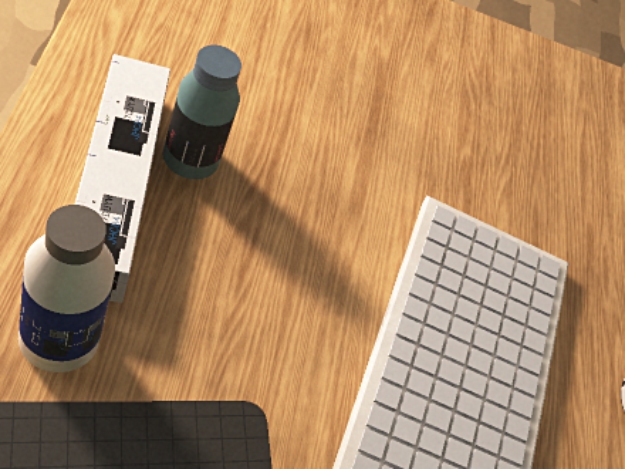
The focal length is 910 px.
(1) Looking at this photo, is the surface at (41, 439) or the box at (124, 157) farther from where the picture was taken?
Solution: box at (124, 157)
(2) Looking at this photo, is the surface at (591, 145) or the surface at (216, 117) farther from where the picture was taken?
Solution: surface at (591, 145)
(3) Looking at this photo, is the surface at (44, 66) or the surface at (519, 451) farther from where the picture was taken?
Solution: surface at (44, 66)
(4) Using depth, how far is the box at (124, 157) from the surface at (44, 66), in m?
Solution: 0.128
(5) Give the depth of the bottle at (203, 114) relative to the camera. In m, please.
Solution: 0.632
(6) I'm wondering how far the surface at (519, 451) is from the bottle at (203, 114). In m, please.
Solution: 0.315
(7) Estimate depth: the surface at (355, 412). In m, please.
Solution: 0.600
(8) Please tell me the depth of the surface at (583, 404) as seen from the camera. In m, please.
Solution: 0.673
